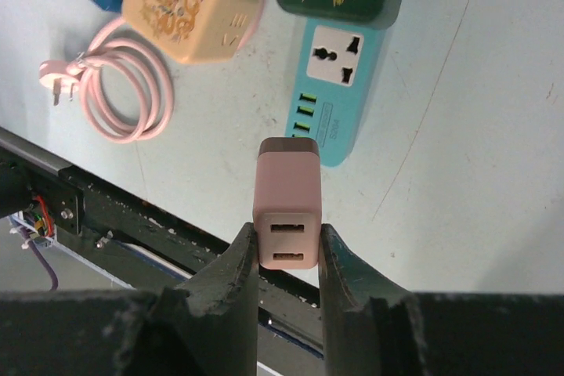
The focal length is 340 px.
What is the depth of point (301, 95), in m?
0.246
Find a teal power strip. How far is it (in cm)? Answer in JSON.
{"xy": [338, 86], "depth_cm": 23.2}
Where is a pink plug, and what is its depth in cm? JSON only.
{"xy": [287, 204], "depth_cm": 11.9}
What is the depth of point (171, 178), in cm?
35.8
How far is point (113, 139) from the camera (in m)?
0.347
